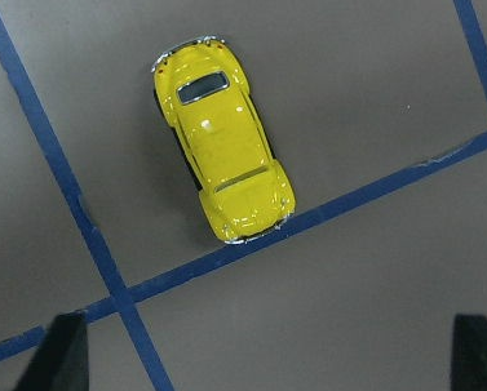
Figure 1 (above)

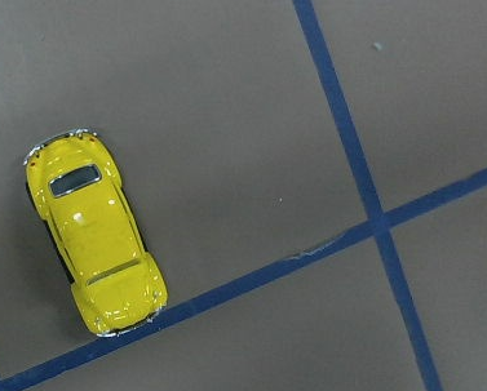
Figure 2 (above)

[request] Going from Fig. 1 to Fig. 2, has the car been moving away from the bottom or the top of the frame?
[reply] The top
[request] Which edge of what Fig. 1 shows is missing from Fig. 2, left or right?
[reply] Left
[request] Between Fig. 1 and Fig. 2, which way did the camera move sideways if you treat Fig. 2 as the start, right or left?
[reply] Left
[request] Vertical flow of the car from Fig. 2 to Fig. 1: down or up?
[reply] Up
